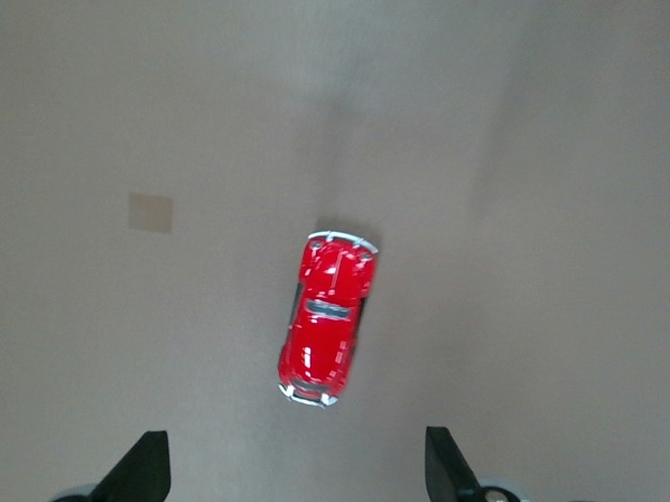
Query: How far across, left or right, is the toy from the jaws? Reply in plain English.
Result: 1.0 cm to the right, more or less.
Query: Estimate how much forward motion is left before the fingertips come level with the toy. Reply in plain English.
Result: 9.7 cm forward.
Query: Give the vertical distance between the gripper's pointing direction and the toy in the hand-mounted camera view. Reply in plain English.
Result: Approximately 2.6 cm up.
